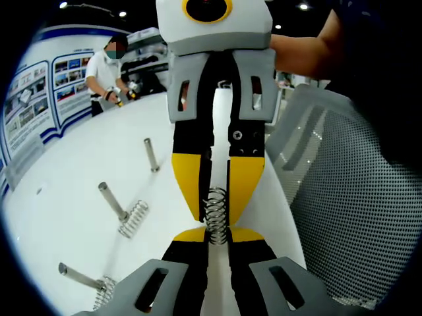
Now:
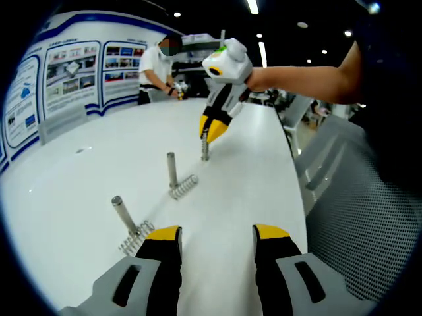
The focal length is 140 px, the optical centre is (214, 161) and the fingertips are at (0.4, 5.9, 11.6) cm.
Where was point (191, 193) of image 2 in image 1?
[145, 222]
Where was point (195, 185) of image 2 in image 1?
[147, 212]
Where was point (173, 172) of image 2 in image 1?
[116, 204]
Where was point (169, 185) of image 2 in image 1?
[119, 220]
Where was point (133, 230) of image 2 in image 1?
[98, 286]
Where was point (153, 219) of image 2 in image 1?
[112, 270]
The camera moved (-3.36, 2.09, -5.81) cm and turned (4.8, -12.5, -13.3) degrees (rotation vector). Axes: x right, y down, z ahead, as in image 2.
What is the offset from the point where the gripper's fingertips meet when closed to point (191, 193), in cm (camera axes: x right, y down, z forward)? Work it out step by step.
In image 1: (145, 222)
Lens distortion: too large to triangulate
Estimated depth ≈ 20.9 cm
Right of the camera = (x - centre x) · depth / focal length = (191 - 214) · 20.9 / 140 = -3.4 cm
Down from the camera = (y - centre y) · depth / focal length = (193 - 161) · 20.9 / 140 = 4.8 cm
From the fingertips = (right, down, depth) - fingertips = (-3.4, 4.8, 20.9) - (0.4, 5.9, 11.6) = (-3.8, -1.1, 9.3) cm
Between the fingers? no
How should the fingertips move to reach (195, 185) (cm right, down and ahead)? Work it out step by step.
In image 1: (147, 212)
Lens distortion: too large to triangulate
Estimated depth ≈ 22.4 cm
Right of the camera ≈ -3.1 cm
Down from the camera ≈ 4.0 cm
From the fingertips = (right, down, depth) - fingertips = (-3.1, 4.0, 22.4) - (0.4, 5.9, 11.6) = (-3.5, -1.9, 10.8) cm
Between the fingers? no
